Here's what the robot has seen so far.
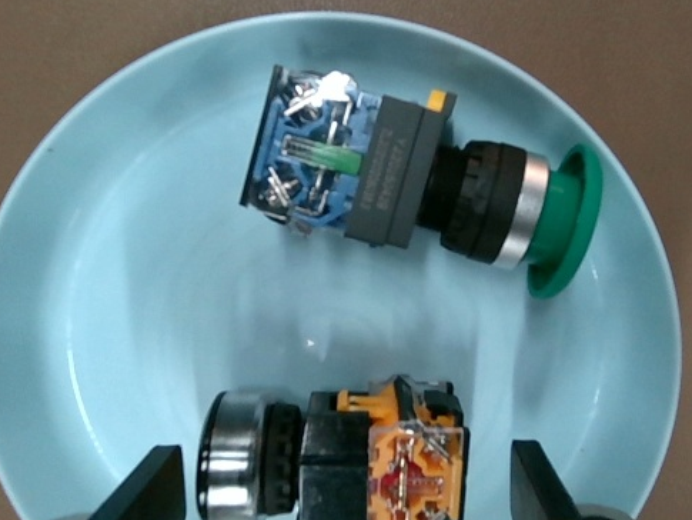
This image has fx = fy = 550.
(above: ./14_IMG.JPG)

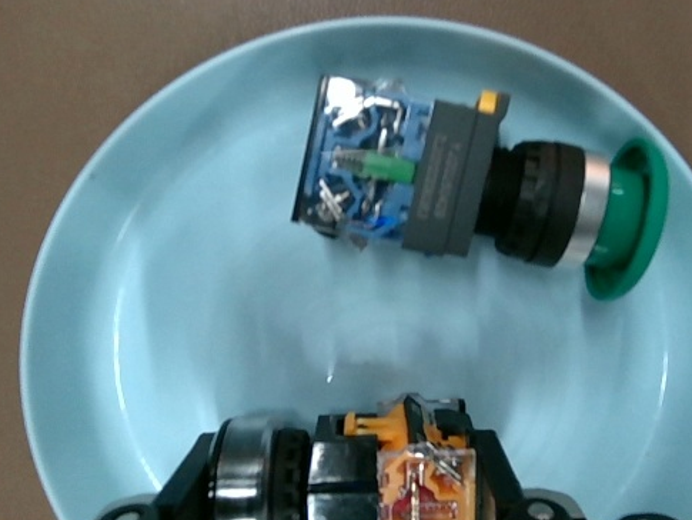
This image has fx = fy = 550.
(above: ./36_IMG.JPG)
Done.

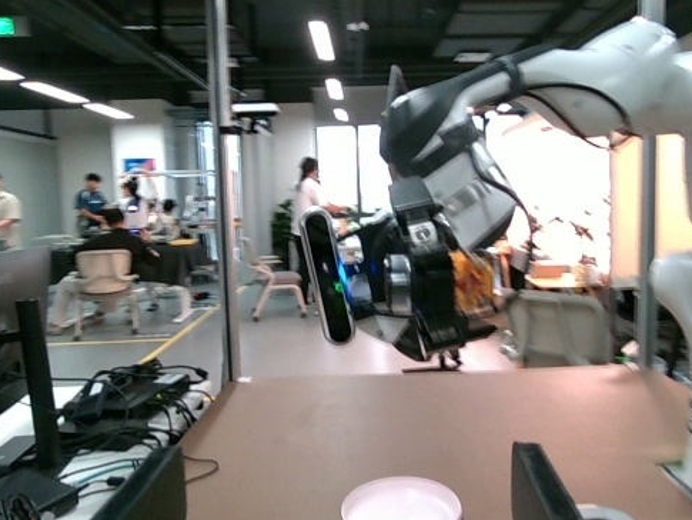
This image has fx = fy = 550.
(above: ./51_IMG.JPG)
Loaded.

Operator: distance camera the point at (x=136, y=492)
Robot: 129 mm
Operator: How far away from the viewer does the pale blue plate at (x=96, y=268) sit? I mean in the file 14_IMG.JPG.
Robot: 162 mm
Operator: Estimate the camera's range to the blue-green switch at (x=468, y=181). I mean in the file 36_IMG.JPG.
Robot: 116 mm
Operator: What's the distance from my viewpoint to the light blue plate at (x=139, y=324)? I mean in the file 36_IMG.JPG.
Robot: 160 mm
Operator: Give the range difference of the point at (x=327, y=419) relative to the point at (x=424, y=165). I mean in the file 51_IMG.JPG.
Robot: 692 mm
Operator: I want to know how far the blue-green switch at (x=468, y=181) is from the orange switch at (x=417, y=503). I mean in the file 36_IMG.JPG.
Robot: 76 mm
